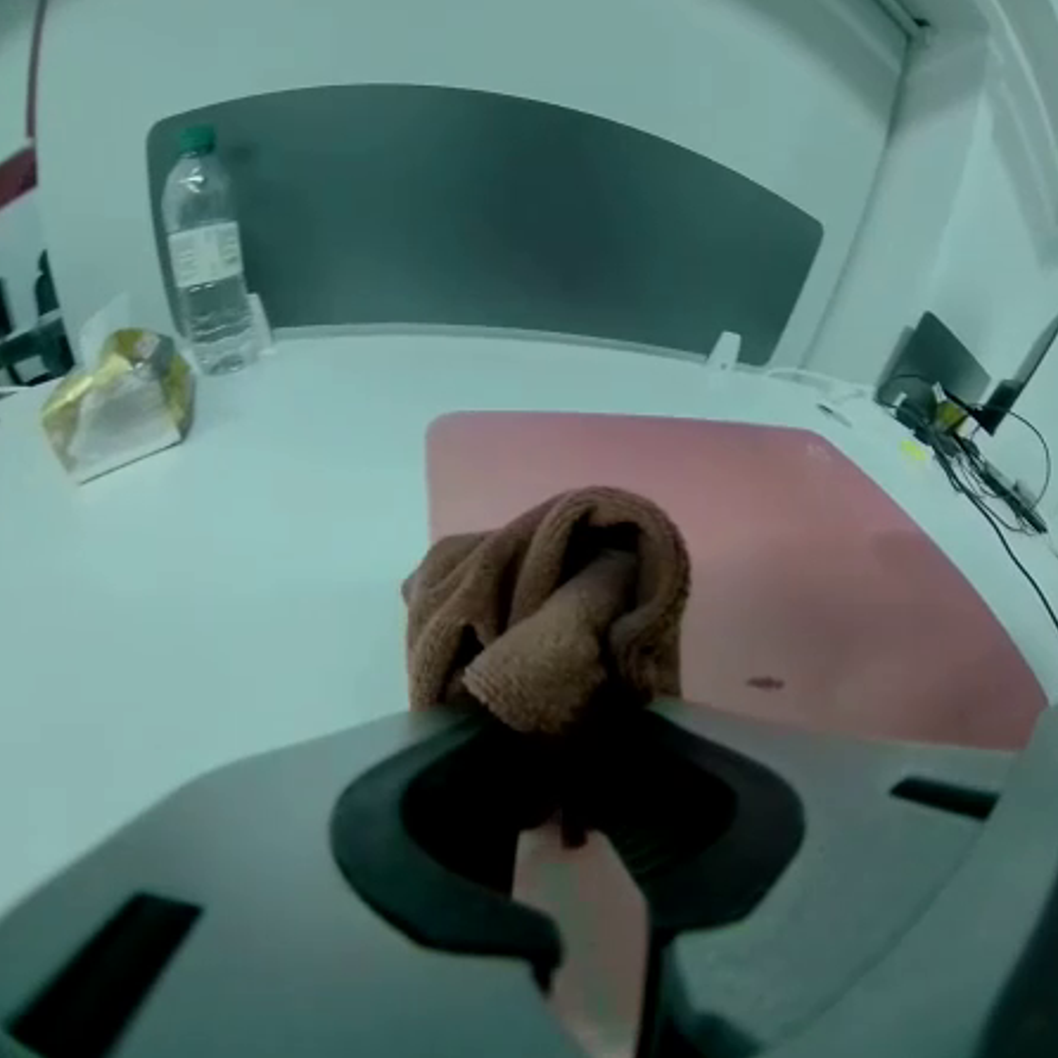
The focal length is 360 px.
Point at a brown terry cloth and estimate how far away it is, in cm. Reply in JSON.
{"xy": [546, 617], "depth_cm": 8.3}
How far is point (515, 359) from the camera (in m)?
0.341
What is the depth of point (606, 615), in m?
0.086
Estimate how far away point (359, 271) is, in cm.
27.8
